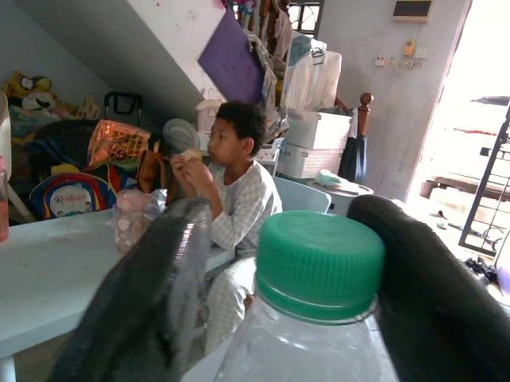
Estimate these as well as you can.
will need to grip the green cap near (319,260), how wide is it
Options: 3.0 centimeters | 0.7 centimeters | 1.4 centimeters | 6.1 centimeters
3.0 centimeters
